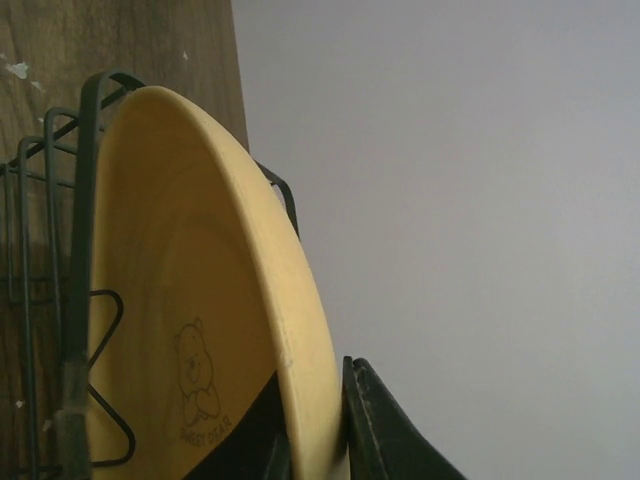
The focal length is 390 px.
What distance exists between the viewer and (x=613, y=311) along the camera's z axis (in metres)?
0.464

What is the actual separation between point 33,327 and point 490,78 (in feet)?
1.889

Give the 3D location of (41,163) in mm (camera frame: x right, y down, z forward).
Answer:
(-185, -51, 259)

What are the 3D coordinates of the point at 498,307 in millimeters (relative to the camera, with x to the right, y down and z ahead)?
(233, 87, 500)

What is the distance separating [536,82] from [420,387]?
43.5 cm

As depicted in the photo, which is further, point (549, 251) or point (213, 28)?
point (213, 28)

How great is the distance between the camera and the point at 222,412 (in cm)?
13.7

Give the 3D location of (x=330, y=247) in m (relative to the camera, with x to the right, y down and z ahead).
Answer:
(0.018, 0.011, 0.572)

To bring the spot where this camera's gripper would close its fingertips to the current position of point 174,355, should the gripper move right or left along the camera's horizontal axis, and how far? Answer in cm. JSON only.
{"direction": "left", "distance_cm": 6.3}

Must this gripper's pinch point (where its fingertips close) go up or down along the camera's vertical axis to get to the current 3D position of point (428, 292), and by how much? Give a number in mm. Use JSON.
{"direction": "down", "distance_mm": 37}

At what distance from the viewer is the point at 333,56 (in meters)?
0.600

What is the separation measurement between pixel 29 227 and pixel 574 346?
562 millimetres

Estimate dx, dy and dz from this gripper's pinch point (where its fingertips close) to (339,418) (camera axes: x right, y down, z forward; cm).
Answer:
(0.3, 0.0, -2.1)

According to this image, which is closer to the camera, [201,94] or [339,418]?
[339,418]

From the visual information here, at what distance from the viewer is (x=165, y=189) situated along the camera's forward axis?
0.157 metres

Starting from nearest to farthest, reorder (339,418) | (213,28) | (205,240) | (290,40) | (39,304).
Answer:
(339,418) < (205,240) < (39,304) < (213,28) < (290,40)

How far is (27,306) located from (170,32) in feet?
1.189

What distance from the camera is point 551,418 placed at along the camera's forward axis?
47.1 centimetres

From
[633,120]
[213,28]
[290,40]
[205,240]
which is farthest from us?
[290,40]

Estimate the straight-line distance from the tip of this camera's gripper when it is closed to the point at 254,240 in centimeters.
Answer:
4.4

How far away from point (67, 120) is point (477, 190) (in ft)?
1.524

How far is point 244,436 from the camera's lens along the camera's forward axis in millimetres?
61

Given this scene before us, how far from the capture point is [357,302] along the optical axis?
553 millimetres

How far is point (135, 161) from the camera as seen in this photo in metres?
0.157

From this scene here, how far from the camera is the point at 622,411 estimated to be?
1.484 ft

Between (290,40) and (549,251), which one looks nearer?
(549,251)

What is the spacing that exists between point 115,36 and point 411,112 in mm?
379
